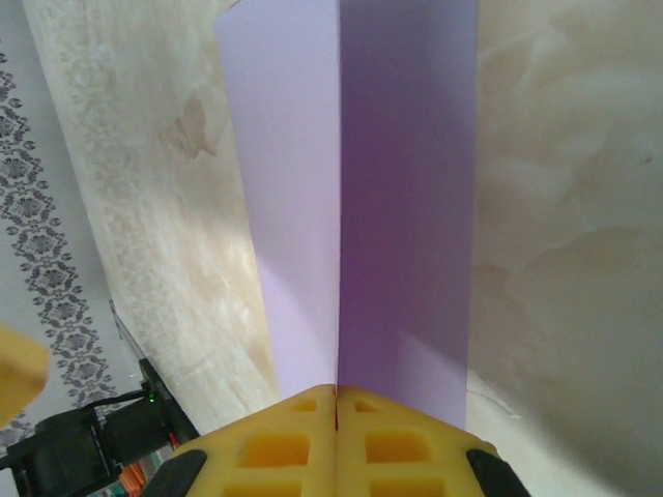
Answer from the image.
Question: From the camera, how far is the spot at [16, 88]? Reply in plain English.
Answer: From the look of it, the spot at [16, 88] is 580 millimetres from the camera.

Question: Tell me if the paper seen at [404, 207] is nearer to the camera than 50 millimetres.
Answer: No

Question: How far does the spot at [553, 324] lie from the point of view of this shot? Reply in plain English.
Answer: Seen from the camera, the spot at [553, 324] lies at a depth of 76 millimetres.

